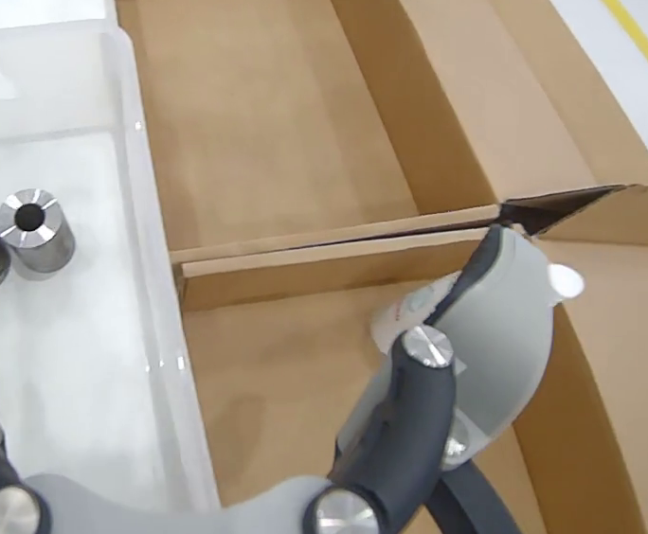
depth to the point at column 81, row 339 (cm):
27
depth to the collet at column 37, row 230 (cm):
23
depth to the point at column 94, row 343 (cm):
27
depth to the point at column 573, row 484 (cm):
31
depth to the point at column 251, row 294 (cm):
29
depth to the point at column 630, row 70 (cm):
160
